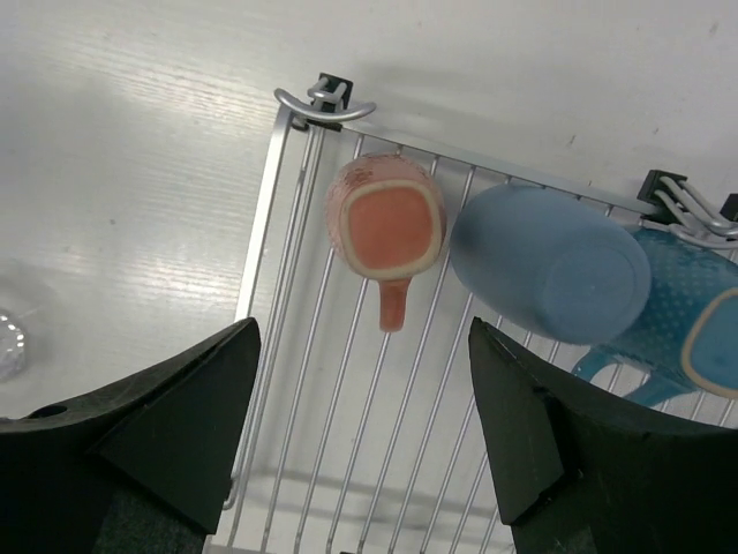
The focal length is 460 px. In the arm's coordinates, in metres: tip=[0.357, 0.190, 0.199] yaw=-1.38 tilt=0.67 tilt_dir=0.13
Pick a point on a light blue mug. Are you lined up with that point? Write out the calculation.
Light blue mug: at (548, 263)
Where the gripper would land if lowered straight down: (362, 245)
Error right in the image ≈ 0.077 m
Error up in the image ≈ 0.014 m, after correcting for the viewing angle (in raw pixels, the point is below the landing spot)
Image right, in the arm's axes = (cos(yaw), sin(yaw)) = (cos(-1.38), sin(-1.38)) = (0.190, -0.982)
Image up, in the arm's axes = (-sin(yaw), cos(yaw)) = (0.982, 0.190)
Move = error right × image right + error up × image up = 0.077 × (0.190, -0.982) + 0.014 × (0.982, 0.190) = (0.028, -0.073) m
New position = tip + move = (0.357, 0.190) + (0.028, -0.073) = (0.385, 0.117) m
Distance to move = √(0.028² + (-0.073)²) = 0.078 m
Lined up (within 0.02 m)? 0.078 ≥ 0.02, so no
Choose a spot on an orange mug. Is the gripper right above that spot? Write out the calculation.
Orange mug: at (385, 217)
Where the gripper would land if lowered straight down: (362, 245)
Error right in the image ≈ 0.010 m
Error up in the image ≈ 0.032 m
Image right, in the arm's axes = (cos(yaw), sin(yaw)) = (cos(-1.38), sin(-1.38)) = (0.190, -0.982)
Image up, in the arm's axes = (-sin(yaw), cos(yaw)) = (0.982, 0.190)
Move = error right × image right + error up × image up = 0.010 × (0.190, -0.982) + 0.032 × (0.982, 0.190) = (0.033, -0.004) m
New position = tip + move = (0.357, 0.190) + (0.033, -0.004) = (0.390, 0.186) m
Distance to move = √(0.033² + (-0.004)²) = 0.033 m
Lined up (within 0.02 m)? 0.033 ≥ 0.02, so no
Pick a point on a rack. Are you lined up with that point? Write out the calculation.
Rack: at (347, 439)
Where the gripper would land if lowered straight down: (362, 245)
Error right in the image ≈ -0.014 m
Error up in the image ≈ -0.159 m
Image right, in the arm's axes = (cos(yaw), sin(yaw)) = (cos(-1.38), sin(-1.38)) = (0.190, -0.982)
Image up, in the arm's axes = (-sin(yaw), cos(yaw)) = (0.982, 0.190)
Move = error right × image right + error up × image up = -0.014 × (0.190, -0.982) + (-0.159) × (0.982, 0.190) = (-0.159, -0.016) m
New position = tip + move = (0.357, 0.190) + (-0.159, -0.016) = (0.198, 0.174) m
Distance to move = √((-0.159)² + (-0.016)²) = 0.160 m
Lined up (within 0.02 m)? 0.160 ≥ 0.02, so no
